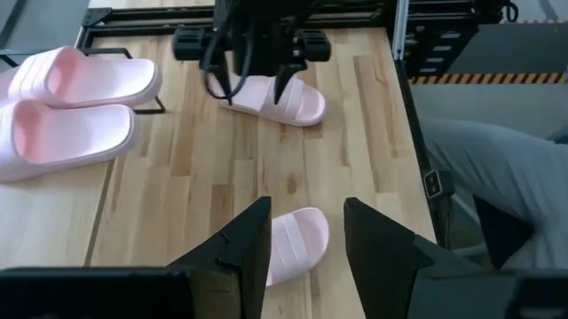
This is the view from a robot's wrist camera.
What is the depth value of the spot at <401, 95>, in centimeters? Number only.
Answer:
63.5
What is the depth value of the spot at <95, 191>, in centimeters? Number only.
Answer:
39.2
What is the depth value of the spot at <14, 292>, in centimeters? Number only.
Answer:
3.5
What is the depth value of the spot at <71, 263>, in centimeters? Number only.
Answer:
35.5
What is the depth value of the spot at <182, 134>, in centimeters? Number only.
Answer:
59.5
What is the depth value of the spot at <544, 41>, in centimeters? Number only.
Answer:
186.1
